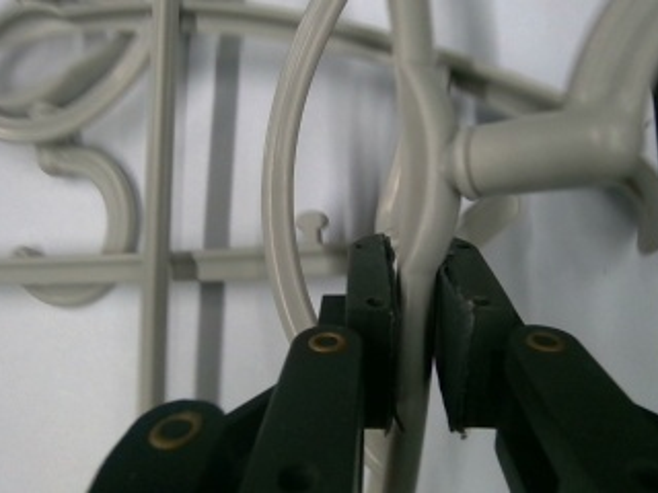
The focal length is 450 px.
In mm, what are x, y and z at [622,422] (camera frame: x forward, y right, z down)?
(51, 35, 21)

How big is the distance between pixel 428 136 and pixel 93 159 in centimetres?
15.0

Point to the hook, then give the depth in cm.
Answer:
(418,298), 9.0 cm

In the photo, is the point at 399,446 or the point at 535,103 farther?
the point at 535,103

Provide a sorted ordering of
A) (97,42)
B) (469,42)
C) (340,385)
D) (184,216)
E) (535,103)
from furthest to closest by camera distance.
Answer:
(97,42)
(184,216)
(469,42)
(535,103)
(340,385)

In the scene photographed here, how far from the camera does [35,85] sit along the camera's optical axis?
195 mm

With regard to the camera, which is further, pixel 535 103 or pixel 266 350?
pixel 266 350

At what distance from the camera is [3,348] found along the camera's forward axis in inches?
7.94

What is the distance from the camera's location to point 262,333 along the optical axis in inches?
6.13

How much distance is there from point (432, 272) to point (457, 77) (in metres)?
0.072

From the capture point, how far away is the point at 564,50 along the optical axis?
126 millimetres

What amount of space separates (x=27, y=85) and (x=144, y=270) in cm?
11.5

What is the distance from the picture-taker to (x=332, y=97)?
6.04 inches

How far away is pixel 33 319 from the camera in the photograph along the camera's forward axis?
196mm

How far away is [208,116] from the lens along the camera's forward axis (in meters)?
0.172

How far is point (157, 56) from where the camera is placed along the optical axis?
0.168m

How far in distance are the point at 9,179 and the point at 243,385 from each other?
0.147 metres

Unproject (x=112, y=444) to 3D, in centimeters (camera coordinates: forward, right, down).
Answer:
(17.6, -8.2, 7.6)
